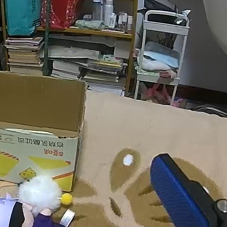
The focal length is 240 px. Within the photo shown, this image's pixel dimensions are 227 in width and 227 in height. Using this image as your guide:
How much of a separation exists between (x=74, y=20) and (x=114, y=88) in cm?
40.8

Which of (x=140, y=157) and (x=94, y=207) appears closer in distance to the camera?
(x=94, y=207)

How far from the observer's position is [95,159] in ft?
1.313

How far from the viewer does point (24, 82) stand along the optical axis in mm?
379

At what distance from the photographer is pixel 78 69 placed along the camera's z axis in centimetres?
122.3

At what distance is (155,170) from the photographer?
0.364 ft

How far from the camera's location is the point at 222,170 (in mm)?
408

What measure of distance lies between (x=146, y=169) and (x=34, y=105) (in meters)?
0.225

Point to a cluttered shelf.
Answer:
(70, 16)

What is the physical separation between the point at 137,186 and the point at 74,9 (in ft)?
3.122

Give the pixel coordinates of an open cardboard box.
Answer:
(1, 124)

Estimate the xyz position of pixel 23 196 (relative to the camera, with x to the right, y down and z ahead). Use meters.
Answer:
(-0.107, 0.106, 0.271)

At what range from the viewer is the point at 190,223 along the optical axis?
7.8 cm

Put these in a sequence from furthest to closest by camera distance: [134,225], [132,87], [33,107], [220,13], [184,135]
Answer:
[132,87]
[220,13]
[184,135]
[33,107]
[134,225]

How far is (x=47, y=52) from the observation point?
1.159m

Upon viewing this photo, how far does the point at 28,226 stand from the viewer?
24.5 cm

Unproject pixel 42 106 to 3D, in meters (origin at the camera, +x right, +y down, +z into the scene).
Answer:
(-0.125, -0.012, 0.408)

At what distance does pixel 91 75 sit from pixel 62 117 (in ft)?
2.788

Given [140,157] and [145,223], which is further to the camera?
[140,157]
